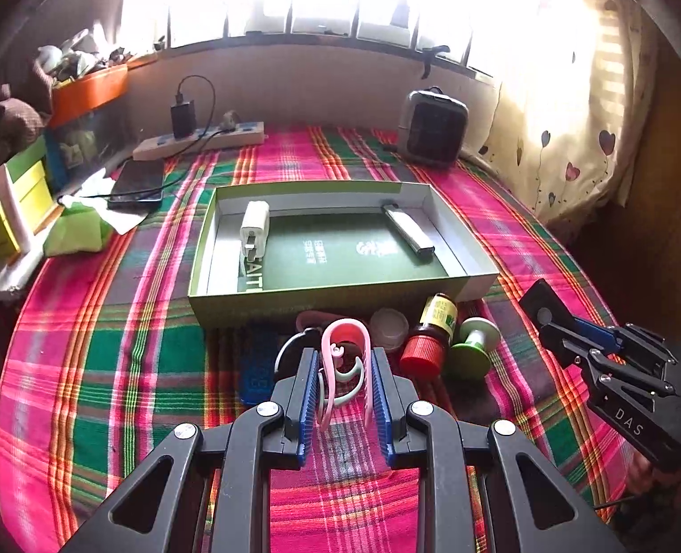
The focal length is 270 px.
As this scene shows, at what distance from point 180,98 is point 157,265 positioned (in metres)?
0.362

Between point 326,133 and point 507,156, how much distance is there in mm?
458

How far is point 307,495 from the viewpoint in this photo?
4.46 inches

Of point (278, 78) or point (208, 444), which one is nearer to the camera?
point (208, 444)

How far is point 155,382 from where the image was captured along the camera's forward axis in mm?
143

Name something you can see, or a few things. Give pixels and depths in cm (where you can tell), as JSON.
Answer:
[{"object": "silver lighter", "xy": [408, 230], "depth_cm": 26.8}, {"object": "red-capped bottle", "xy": [428, 344], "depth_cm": 16.0}, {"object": "small clear lid", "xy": [389, 328]}, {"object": "green spool", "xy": [473, 348], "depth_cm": 15.7}, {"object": "white charger", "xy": [254, 228], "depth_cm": 20.9}, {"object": "pink clip", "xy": [329, 359], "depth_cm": 11.1}]

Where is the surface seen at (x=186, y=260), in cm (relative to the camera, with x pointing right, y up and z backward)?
(-14.0, 1.6, -22.1)

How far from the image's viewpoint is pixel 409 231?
26.7cm

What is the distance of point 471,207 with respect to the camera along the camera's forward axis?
0.361m

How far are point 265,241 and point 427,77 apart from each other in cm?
57.0

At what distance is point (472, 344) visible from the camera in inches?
6.62

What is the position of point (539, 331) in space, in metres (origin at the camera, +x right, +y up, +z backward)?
(0.145, -0.039, -0.159)

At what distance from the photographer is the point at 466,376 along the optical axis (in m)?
0.170

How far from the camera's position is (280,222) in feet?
0.884

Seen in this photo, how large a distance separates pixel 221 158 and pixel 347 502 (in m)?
0.455

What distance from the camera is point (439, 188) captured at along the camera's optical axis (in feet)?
1.265

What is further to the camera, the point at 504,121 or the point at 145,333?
the point at 504,121

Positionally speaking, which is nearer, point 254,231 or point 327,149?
point 254,231
